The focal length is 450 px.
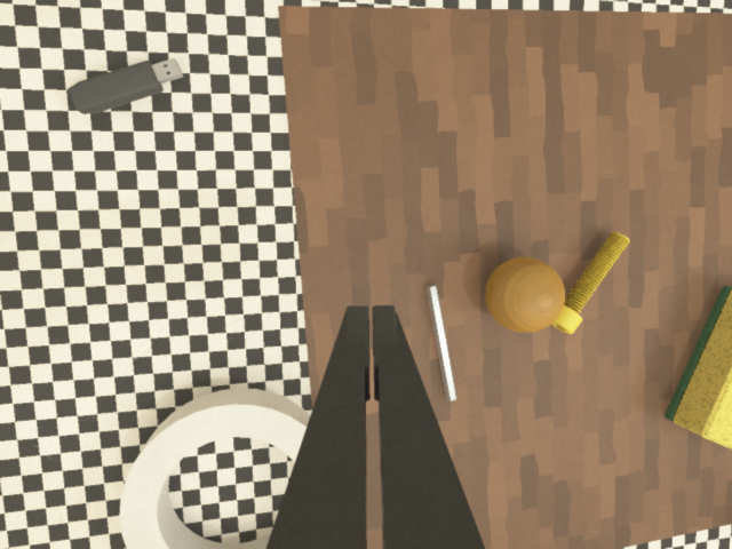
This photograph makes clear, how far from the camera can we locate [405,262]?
0.264 m

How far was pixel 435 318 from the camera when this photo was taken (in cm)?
26.5

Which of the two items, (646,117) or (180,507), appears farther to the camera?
(646,117)

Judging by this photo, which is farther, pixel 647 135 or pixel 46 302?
pixel 647 135

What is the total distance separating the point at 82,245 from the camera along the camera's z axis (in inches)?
9.16

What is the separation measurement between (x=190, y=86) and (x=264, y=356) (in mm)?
150

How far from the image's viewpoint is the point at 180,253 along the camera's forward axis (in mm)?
242

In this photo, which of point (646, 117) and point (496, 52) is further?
point (646, 117)

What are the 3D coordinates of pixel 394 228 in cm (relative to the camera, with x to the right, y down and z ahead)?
(1.6, -2.7, 26.1)

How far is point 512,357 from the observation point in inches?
11.14

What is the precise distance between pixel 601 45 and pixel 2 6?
12.67 inches

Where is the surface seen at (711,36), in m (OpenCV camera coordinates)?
(0.220, -0.151, 0.286)

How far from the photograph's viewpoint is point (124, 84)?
219mm

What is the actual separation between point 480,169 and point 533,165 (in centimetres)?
3.4

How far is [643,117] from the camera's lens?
28.3 cm

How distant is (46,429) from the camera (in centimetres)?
23.8

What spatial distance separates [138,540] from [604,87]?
36.4 centimetres

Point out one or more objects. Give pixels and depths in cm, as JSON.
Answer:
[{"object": "ball", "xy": [525, 294], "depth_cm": 23.6}, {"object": "plug", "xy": [122, 86], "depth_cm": 21.9}, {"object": "bolt", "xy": [589, 281], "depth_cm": 27.2}]
